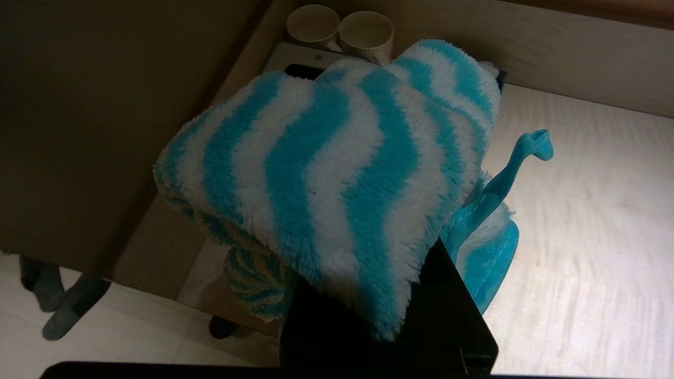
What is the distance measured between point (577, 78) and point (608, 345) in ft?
1.36

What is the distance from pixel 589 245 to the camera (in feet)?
1.63

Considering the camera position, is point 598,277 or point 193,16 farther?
point 598,277

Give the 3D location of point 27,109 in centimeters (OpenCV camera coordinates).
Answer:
(-22.4, -6.1, 24.4)

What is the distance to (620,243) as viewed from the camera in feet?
1.63

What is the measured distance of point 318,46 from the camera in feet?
1.82

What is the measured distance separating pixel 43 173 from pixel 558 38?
662 mm

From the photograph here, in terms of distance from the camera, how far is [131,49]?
31.6 cm

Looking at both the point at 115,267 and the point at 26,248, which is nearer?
the point at 26,248

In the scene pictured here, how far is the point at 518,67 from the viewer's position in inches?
23.05

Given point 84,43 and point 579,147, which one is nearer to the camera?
point 84,43

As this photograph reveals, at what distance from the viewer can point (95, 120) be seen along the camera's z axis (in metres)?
0.30

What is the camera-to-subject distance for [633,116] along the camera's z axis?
58.9 cm

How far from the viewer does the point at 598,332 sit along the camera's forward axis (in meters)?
0.45

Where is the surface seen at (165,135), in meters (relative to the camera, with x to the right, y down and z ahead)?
(-0.201, -0.069, 0.394)

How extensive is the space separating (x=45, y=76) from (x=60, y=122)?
0.04 meters

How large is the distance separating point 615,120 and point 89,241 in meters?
0.78

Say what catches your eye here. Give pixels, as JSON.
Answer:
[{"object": "cloth", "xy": [326, 173]}]
